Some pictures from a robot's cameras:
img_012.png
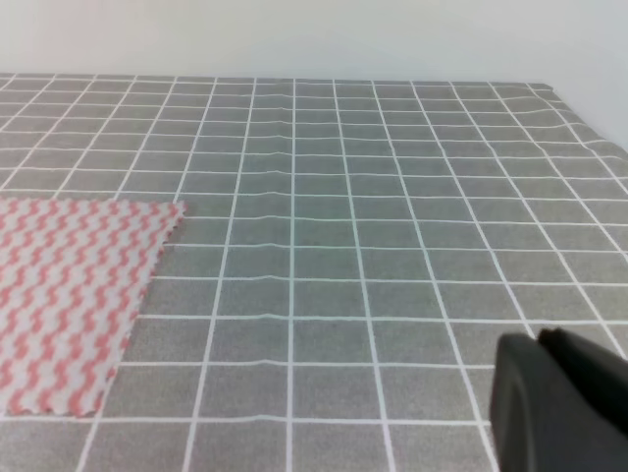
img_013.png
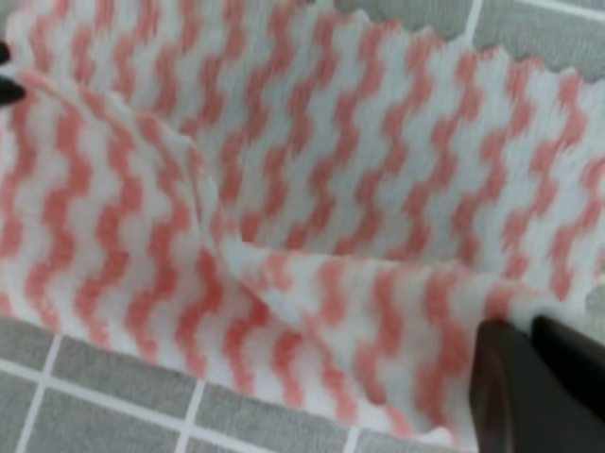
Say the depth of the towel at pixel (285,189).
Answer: 0.183 m
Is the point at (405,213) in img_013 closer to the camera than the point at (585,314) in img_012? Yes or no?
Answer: yes
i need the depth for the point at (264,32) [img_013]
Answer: 0.190 m
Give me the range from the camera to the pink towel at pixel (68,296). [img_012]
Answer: 0.372 m
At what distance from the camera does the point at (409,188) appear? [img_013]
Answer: 0.181 m
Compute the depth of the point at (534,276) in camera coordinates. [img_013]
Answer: 0.175 m
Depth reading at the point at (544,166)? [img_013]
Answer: 0.178 m
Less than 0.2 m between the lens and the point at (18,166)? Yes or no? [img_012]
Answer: no
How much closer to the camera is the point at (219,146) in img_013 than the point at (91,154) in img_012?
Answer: 0.355 m
